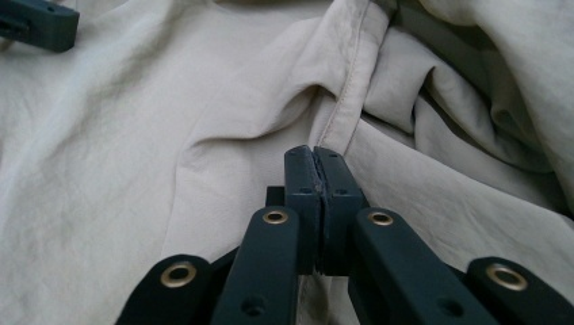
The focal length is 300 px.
(1) What's the depth of point (56, 127) in this frame? Give it in centimeters. Answer in JSON.
Solution: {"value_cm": 13.3}
(2) Depth reading at point (266, 175)? Give it in centimeters. Answer in JSON.
Solution: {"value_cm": 11.8}
(3) Depth check: which is nearer the camera, point (460, 278) or point (309, 164)? Answer in JSON.
Solution: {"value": "point (460, 278)"}
(4) Estimate the distance that separates point (56, 127) and point (266, 175). Give it in centimeters. Answer in JSON.
Solution: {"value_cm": 10.0}
